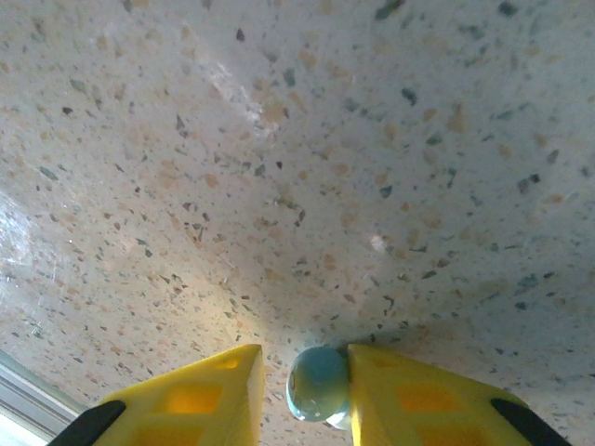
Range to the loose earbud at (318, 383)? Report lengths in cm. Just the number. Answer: 8.4
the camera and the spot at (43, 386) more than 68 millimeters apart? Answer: yes
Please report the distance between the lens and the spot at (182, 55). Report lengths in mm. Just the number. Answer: 62
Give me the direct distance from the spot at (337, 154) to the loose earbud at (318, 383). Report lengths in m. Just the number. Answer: 0.053
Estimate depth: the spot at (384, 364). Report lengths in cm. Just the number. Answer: 7.7
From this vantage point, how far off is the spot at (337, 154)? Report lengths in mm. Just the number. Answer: 65
